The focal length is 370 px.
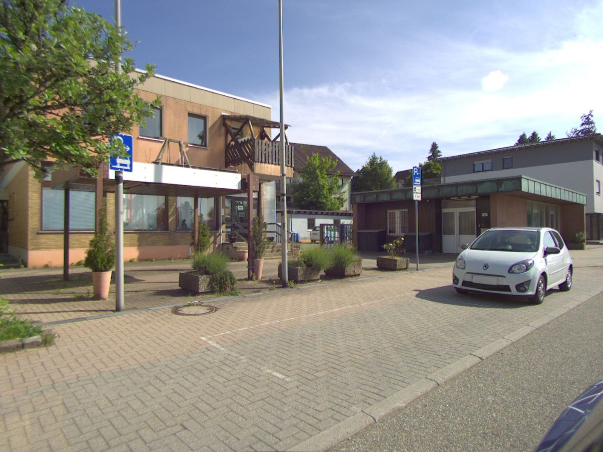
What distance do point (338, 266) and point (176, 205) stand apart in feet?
29.2

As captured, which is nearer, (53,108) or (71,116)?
(53,108)

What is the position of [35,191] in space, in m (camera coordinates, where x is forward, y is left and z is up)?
(12.38, 9.16, 1.14)

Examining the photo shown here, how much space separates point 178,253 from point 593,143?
36623 mm

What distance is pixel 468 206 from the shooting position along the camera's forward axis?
1967 cm

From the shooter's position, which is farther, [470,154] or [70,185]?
[470,154]

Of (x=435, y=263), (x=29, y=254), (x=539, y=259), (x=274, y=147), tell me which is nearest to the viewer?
(x=539, y=259)

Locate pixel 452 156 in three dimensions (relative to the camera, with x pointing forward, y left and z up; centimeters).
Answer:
(4232, -1664, 745)

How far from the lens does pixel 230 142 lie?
17393 mm

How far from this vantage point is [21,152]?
4673 millimetres

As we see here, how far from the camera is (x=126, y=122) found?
535cm

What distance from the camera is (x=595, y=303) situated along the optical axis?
7.57 m

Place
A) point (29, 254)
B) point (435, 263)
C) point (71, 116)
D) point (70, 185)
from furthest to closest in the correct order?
1. point (435, 263)
2. point (29, 254)
3. point (70, 185)
4. point (71, 116)

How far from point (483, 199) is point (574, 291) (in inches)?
433

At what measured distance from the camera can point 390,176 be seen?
258ft

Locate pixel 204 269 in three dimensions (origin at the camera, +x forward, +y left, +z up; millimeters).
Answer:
(8018, 2120, -907)

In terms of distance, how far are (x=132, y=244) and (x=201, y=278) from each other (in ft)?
27.6

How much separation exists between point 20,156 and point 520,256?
27.2 ft

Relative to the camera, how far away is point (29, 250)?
1221 centimetres

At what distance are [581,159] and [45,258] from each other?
4099 cm

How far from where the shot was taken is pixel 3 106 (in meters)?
3.59

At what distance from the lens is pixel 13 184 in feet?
51.8

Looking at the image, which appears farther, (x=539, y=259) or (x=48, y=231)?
(x=48, y=231)
